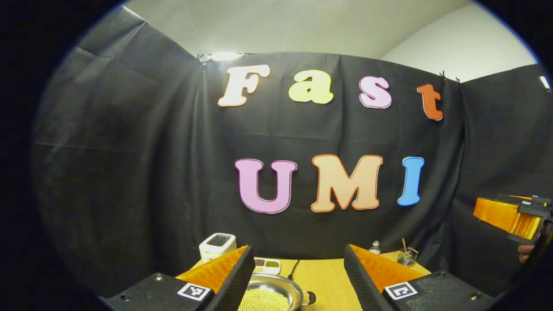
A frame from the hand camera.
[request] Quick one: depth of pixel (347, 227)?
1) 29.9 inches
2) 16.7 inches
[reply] 1
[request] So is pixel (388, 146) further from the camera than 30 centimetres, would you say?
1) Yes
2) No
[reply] 1
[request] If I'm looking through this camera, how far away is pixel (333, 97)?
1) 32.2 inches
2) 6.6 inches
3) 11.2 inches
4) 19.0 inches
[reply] 1
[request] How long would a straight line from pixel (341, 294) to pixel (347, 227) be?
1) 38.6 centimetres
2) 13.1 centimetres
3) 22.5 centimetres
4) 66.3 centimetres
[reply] 1
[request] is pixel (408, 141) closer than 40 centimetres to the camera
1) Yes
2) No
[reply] 2
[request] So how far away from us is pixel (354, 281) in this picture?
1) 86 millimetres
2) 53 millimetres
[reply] 1
